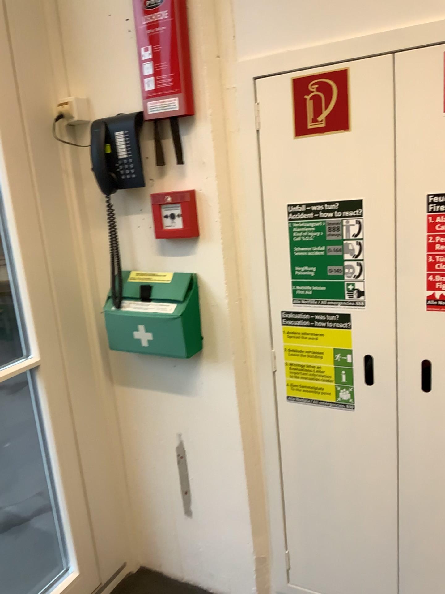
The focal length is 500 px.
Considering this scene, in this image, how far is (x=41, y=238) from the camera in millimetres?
1512

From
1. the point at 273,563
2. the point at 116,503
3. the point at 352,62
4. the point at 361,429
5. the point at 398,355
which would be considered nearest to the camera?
the point at 352,62

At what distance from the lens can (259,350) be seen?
4.90ft

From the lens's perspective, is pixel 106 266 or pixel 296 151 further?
pixel 106 266

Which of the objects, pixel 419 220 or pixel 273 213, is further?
pixel 273 213

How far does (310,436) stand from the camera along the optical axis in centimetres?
147

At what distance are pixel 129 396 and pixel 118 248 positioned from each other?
52 centimetres

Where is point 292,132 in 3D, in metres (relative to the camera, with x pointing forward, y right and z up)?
(1.28, 0.18, 0.41)

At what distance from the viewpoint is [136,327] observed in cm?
149

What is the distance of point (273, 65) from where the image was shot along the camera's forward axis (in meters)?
1.25

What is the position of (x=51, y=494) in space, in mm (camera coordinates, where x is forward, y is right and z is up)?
(1665, -573, -684)

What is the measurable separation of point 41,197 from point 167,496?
1.11m

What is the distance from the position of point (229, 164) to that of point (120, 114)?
378 mm

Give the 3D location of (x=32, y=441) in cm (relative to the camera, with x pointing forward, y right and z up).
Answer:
(219, -84, -66)

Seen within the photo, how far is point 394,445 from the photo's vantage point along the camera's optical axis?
1.35 meters

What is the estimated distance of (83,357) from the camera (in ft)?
5.51

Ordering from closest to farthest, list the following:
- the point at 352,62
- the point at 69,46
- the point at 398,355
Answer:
the point at 352,62 → the point at 398,355 → the point at 69,46

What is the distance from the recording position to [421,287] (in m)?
1.23

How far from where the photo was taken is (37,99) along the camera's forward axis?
1.47 meters

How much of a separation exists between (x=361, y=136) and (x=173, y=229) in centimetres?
57

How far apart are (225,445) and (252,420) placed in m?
0.13

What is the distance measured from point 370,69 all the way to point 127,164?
70 cm
